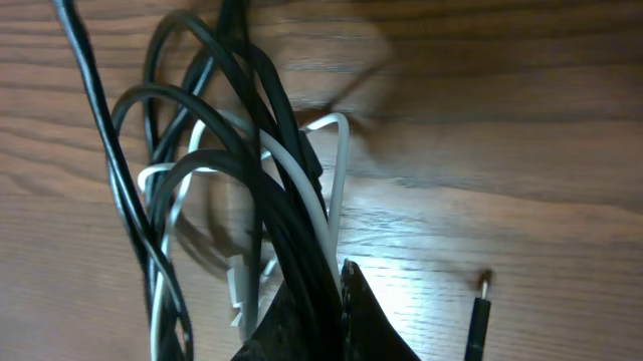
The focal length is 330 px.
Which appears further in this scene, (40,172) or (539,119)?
(40,172)

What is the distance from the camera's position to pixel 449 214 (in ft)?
0.43

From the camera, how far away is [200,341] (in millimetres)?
202

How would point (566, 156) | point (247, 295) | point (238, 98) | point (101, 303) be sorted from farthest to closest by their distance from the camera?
point (101, 303), point (247, 295), point (238, 98), point (566, 156)

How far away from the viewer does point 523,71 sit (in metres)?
0.11

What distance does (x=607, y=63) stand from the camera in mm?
102

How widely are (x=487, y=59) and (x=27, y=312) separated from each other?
0.34 meters

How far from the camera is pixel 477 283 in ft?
0.46

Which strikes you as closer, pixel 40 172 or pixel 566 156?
pixel 566 156

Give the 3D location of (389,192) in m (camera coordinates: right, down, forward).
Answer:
(0.029, 0.005, 0.136)

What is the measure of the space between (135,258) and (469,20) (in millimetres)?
204

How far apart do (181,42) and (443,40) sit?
10.4cm

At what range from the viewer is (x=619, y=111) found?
0.11m

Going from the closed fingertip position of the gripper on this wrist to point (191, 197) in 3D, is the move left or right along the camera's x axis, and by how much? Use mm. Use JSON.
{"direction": "left", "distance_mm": 64}

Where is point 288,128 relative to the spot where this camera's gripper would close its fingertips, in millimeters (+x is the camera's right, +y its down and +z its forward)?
(-9, -51, 9)

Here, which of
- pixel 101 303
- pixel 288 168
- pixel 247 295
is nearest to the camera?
pixel 288 168

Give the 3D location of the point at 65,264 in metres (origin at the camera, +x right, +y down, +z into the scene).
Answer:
(-0.164, 0.055, 0.210)

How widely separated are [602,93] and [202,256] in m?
0.18

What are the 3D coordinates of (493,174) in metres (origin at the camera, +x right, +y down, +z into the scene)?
(0.066, -0.002, 0.123)

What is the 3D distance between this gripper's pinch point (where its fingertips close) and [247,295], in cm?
8.9

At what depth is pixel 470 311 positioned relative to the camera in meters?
0.14

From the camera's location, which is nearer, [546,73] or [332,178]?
[546,73]

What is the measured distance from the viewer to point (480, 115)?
117 mm

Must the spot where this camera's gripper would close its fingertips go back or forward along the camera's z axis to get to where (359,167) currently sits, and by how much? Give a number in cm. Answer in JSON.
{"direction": "forward", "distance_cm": 4.1}

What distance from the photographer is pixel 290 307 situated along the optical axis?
69mm

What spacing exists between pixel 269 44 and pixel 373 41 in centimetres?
4.0

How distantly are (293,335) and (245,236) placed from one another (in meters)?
0.11
